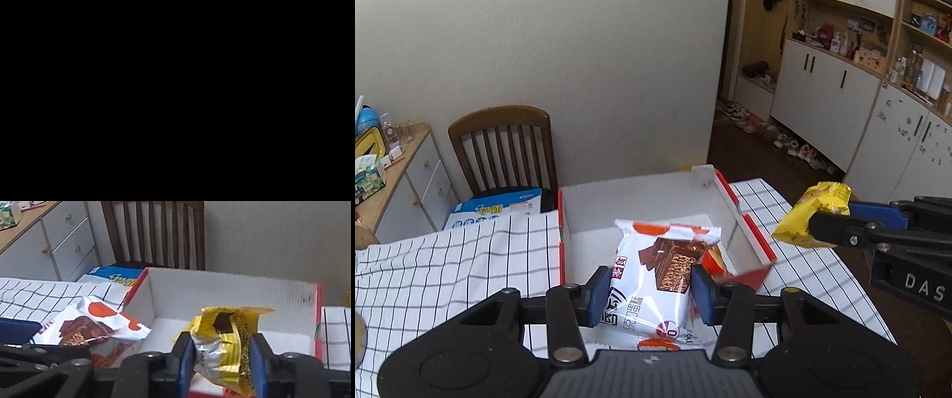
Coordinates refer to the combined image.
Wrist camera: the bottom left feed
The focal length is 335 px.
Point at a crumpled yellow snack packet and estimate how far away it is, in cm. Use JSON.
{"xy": [225, 343], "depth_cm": 14.4}
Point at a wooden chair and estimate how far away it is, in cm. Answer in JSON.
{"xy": [153, 222], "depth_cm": 126.5}
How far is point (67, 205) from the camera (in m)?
1.137
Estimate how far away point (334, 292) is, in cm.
138.7
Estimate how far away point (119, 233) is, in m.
1.323
